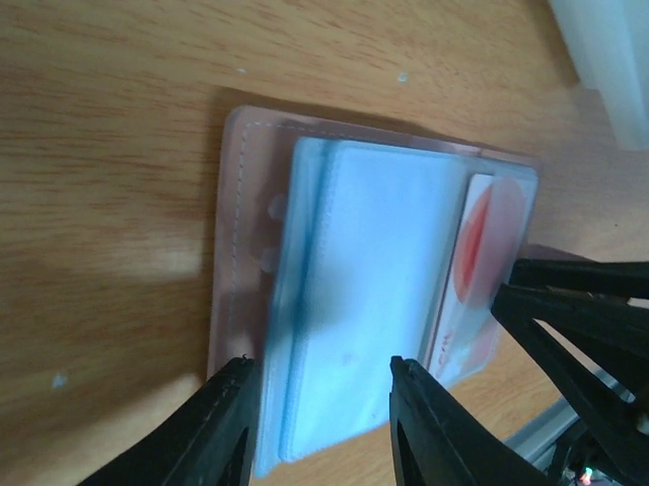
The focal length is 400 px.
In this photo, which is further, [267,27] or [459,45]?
[459,45]

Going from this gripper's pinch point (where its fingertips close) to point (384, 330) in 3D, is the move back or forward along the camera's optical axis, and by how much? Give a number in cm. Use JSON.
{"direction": "forward", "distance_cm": 3.0}

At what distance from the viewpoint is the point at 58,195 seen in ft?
0.23

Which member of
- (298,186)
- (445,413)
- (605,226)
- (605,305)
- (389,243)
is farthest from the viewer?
(605,226)

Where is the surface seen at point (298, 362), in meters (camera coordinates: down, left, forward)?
(0.033, 0.006, 0.107)

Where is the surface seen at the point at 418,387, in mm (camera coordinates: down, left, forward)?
(28, -19, 76)

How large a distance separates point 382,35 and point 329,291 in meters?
0.07

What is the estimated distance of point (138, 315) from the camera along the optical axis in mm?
87

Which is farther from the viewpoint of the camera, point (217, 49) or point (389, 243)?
point (389, 243)

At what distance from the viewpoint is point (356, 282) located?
11.2cm

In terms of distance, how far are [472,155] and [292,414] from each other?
0.11 meters

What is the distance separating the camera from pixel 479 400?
0.725 feet

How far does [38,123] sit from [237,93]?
0.125ft

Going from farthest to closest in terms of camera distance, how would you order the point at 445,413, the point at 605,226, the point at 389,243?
the point at 605,226, the point at 389,243, the point at 445,413

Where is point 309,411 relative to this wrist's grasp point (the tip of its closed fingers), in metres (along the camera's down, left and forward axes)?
(0.016, 0.004, 0.019)

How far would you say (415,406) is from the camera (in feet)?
0.23

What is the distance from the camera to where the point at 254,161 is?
0.09m

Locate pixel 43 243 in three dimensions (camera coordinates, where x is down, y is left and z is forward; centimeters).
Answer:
(0.1, 5.1, 7.2)

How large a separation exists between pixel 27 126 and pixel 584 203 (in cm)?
26.9

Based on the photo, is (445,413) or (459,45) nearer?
(445,413)

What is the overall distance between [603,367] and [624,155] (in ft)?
0.52

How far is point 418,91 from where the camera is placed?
0.398ft

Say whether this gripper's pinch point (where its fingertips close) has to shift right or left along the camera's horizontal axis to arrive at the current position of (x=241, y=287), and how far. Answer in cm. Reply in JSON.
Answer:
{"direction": "left", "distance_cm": 2.1}

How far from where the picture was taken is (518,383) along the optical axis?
0.25 meters

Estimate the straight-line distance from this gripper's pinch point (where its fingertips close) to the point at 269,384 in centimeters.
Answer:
1.9

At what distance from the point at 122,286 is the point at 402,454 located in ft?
0.22

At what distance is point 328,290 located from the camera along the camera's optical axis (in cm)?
10.6
